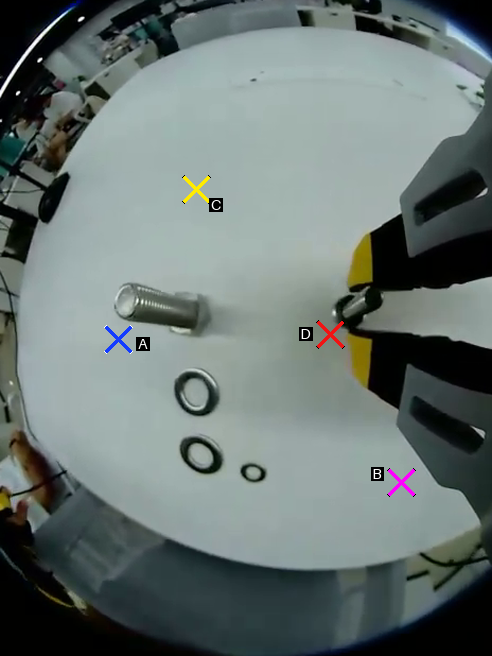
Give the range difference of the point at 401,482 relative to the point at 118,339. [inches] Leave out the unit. -2.7
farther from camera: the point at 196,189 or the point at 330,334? point at 196,189
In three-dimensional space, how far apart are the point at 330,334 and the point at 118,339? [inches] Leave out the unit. 6.8
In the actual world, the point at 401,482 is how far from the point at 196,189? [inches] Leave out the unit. 11.6
